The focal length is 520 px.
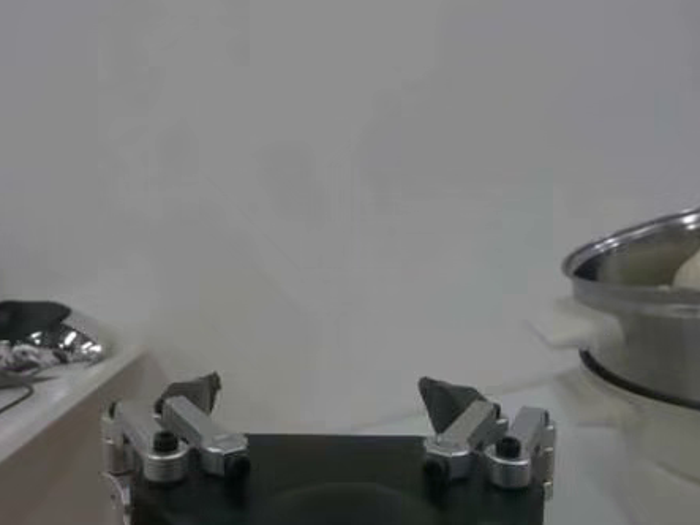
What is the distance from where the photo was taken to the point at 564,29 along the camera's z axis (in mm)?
652

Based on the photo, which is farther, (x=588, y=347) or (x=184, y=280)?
(x=184, y=280)

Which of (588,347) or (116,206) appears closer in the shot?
(588,347)

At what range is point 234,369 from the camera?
69.1cm

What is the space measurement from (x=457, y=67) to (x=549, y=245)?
24.8 centimetres

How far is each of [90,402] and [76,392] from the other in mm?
199

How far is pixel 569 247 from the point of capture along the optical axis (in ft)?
2.22

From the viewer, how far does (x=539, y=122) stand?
26.00 inches

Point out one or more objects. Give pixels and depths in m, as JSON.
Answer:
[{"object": "steamer", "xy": [696, 305], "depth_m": 0.305}]

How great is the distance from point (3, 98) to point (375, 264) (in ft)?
1.77

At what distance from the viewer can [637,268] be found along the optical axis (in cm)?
47.9

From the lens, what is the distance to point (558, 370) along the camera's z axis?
693mm

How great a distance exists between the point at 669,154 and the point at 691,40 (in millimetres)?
135

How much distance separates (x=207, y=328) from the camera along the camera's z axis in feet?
2.24

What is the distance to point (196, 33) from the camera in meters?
0.64

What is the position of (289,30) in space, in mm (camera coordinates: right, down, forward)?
(-76, -288, 644)

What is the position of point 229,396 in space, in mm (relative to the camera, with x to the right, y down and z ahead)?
(-164, 181, 695)

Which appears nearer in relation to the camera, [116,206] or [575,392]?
[575,392]
